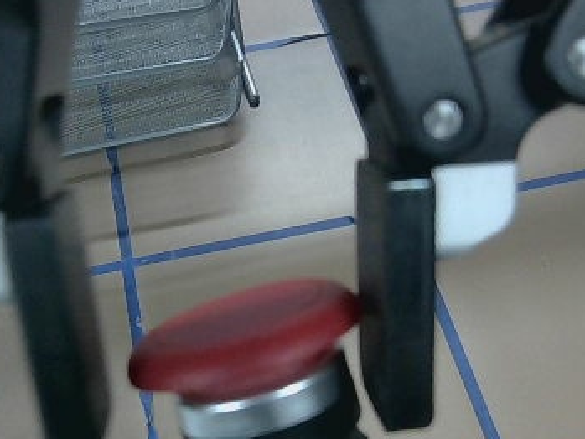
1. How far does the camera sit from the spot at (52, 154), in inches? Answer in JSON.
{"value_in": 4.2}
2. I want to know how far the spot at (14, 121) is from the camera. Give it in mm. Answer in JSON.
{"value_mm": 98}
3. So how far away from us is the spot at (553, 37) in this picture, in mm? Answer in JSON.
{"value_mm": 103}
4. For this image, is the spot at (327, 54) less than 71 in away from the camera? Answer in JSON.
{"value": true}
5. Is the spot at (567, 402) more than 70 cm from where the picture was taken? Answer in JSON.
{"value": false}
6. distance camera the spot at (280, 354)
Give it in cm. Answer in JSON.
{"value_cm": 11.5}
